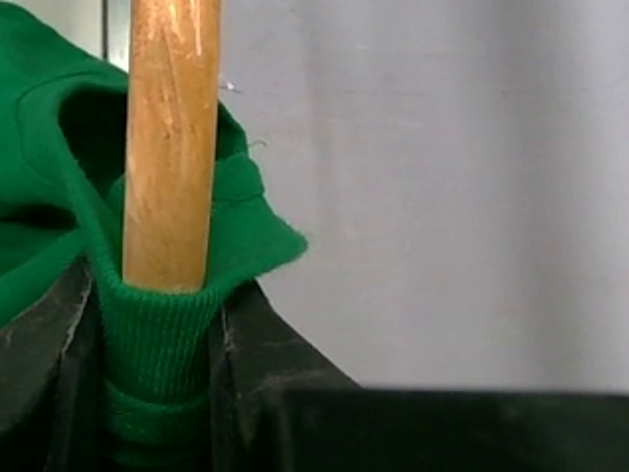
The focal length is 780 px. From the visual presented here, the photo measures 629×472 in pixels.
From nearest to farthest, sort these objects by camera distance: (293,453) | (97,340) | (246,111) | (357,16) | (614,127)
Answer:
(293,453), (97,340), (246,111), (357,16), (614,127)

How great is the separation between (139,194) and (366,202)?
0.407 m

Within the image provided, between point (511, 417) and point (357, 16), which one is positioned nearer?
point (511, 417)

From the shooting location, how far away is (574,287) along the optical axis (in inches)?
21.83

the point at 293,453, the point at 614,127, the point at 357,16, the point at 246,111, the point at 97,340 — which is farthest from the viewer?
the point at 614,127

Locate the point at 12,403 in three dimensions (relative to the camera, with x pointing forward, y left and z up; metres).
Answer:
(0.073, 0.029, -0.016)

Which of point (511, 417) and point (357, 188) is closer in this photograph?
point (511, 417)

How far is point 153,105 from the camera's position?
0.102 meters

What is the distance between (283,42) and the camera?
0.499 metres

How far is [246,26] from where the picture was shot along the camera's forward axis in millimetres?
490

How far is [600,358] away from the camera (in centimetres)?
55.5

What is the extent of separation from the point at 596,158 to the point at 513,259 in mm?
102

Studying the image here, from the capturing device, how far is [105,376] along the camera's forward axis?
0.084 m

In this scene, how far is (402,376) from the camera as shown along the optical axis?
501 mm

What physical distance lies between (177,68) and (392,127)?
426mm

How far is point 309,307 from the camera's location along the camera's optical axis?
484 mm

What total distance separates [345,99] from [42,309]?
1.384ft

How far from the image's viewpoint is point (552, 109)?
1.860ft

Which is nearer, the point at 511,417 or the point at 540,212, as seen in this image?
the point at 511,417

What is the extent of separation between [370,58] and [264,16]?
0.077 metres

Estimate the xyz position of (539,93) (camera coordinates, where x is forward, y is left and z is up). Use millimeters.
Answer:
(565, -155, 100)

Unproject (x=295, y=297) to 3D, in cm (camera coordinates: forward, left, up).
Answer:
(48.2, 1.3, -3.7)

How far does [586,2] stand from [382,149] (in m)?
0.205
